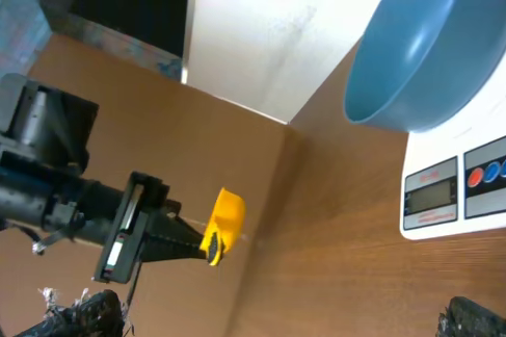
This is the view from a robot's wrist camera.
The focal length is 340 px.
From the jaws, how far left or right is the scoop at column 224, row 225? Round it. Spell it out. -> Left: six centimetres.
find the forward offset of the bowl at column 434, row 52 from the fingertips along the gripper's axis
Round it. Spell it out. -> Sixteen centimetres.
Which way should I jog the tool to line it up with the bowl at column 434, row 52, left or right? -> Right.
